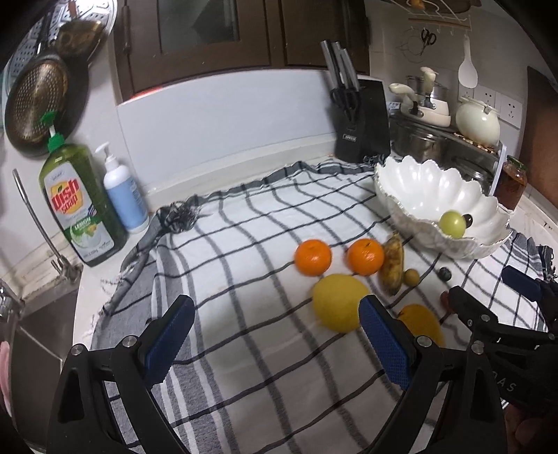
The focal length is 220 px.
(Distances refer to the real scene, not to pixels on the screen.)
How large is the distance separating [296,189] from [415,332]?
0.341 m

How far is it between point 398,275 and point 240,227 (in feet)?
0.805

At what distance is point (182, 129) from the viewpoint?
369 mm

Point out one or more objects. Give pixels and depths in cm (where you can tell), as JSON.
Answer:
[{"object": "green dish soap bottle", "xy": [82, 206]}, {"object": "lemon", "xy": [340, 302], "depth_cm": 17.7}, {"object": "white pump bottle", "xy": [124, 196], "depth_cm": 31.0}, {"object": "white scalloped bowl", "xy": [419, 185], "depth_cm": 37.9}]

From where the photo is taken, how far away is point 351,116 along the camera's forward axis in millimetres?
446

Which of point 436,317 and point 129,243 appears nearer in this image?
point 436,317

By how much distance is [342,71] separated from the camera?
0.361 meters

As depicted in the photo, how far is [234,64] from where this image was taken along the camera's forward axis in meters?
0.382

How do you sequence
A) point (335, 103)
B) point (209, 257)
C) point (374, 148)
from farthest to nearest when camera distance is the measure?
point (374, 148) → point (335, 103) → point (209, 257)

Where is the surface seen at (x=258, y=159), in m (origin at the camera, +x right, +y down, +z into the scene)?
(-0.042, -0.183, 0.479)

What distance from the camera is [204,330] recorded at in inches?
8.34

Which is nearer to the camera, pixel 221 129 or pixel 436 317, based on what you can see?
pixel 436 317

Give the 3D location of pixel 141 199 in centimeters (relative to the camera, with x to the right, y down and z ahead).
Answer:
(-26.2, -7.3, 35.1)

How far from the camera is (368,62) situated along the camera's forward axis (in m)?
0.523

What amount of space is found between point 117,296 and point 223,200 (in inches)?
10.24

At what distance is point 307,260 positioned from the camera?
246 mm

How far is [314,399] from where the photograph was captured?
15.0 centimetres

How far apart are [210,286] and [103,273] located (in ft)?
0.739
